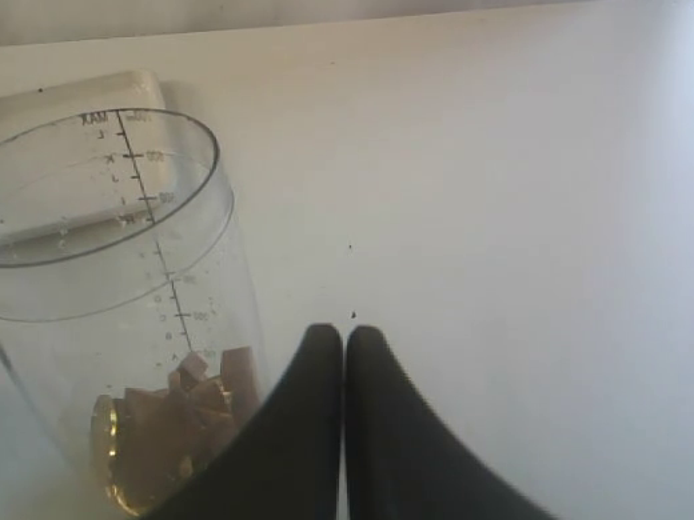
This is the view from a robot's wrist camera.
Operator: Find the distance between point (595, 75) and the camera. Report lengths in inches. Tell me briefly.
Robot: Point (595, 75) sits about 22.1 in away.
Operator: the camera and point (666, 307) less than 20 in apart?
Robot: yes
Operator: How far off is point (278, 276) from point (666, 307) in inches? Tell me briefly.
Robot: My estimate is 8.4 in.
Operator: Can you tell if point (681, 111) is more than 9 in away from the camera?
Robot: yes
